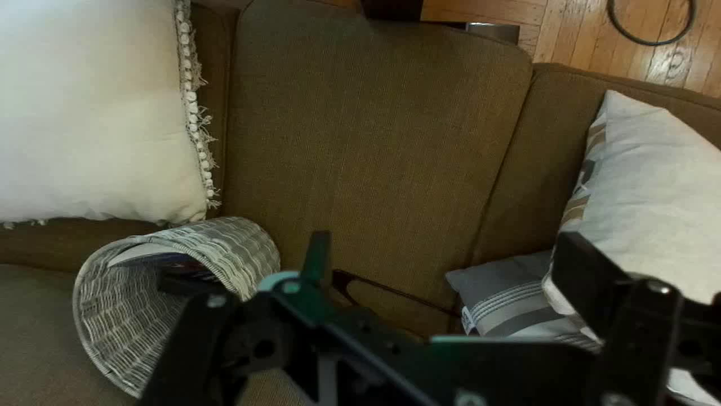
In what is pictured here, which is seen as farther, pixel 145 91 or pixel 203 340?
pixel 145 91

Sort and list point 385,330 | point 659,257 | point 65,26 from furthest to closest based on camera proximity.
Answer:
point 65,26, point 659,257, point 385,330

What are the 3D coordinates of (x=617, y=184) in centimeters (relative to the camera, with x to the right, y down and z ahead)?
(37.1, -2.9, 60.6)

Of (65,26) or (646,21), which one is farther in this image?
(646,21)

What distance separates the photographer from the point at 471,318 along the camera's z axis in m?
0.736

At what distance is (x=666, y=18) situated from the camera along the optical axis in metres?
0.966

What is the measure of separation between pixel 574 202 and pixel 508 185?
0.143 metres

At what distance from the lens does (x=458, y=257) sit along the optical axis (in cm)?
81.9

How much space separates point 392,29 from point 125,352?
27.66 inches

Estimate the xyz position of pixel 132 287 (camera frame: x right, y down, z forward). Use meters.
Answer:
(-0.395, 0.142, 0.705)

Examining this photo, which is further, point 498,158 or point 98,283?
point 498,158

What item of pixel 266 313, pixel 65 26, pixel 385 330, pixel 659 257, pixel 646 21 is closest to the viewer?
pixel 385 330

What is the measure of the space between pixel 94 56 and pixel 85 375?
1.634ft

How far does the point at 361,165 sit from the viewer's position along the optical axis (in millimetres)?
774

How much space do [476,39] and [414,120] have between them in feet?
0.567

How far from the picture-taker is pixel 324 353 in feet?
0.308

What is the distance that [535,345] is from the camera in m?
0.095

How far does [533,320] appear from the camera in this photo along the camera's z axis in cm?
65.6

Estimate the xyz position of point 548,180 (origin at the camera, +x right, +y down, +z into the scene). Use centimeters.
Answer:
(34.2, -4.4, 76.8)

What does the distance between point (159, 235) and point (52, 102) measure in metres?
0.283

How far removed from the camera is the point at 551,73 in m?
0.735

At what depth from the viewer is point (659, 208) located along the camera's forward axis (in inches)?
21.92

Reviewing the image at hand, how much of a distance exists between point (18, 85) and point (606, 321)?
84.3 centimetres
